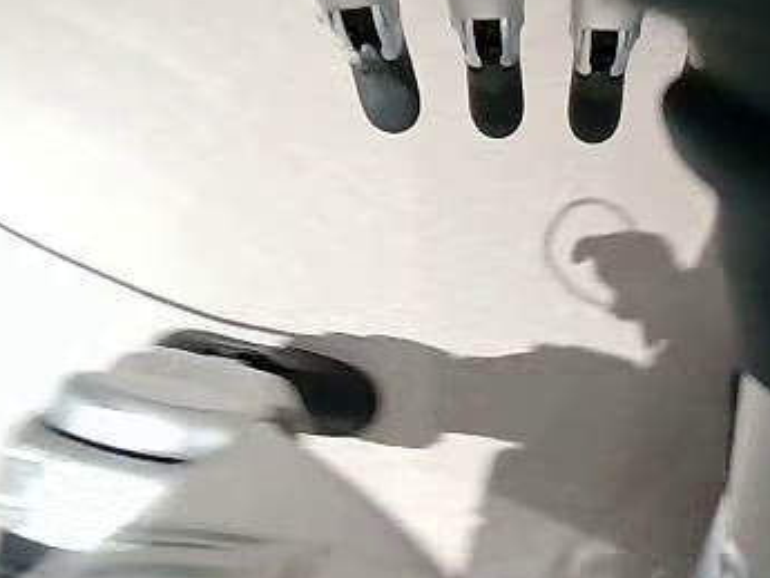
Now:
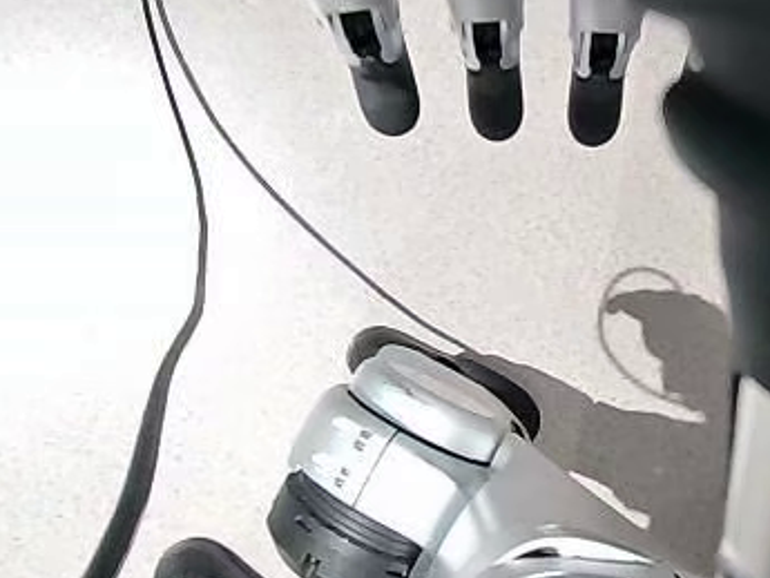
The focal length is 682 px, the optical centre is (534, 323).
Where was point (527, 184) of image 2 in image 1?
[316, 149]
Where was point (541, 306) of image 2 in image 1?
[362, 276]
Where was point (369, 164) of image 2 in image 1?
[123, 160]
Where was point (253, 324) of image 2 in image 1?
[28, 362]
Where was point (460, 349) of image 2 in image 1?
[282, 338]
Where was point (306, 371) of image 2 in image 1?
hidden
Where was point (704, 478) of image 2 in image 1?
[568, 409]
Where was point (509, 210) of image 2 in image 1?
[303, 182]
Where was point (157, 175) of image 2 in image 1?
out of view
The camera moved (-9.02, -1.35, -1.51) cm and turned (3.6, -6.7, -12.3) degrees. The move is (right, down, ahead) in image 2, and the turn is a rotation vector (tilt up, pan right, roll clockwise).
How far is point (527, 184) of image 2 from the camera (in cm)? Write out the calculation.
Match in image 1: (316, 149)
Lens distortion: small
Without the rotation = (316, 149) rotated by (-3.6, 6.7, 12.3) degrees = (439, 166)
Parallax in x = 439 - 527 = -88 px
Pixels from centre = 439 - 534 = -95 px
Depth = (focal length · move right - pixels from centre · move ahead) / parallax = (682 · (-9.02) - (-95) · (-1.51)) / (-88) = (-6151.64 - 143.45) / (-88) = -6295.09 / (-88) = 71.5 cm
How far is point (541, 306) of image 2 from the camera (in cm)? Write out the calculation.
Match in image 1: (362, 276)
Lens distortion: small
Without the rotation = (362, 276) rotated by (-3.6, 6.7, 12.3) degrees = (454, 293)
Parallax in x = 454 - 541 = -87 px
Pixels from centre = 454 - 534 = -80 px
Depth = (focal length · move right - pixels from centre · move ahead) / parallax = (682 · (-9.02) - (-80) · (-1.51)) / (-87) = (-6151.64 - 120.8) / (-87) = -6272.44 / (-87) = 72.1 cm
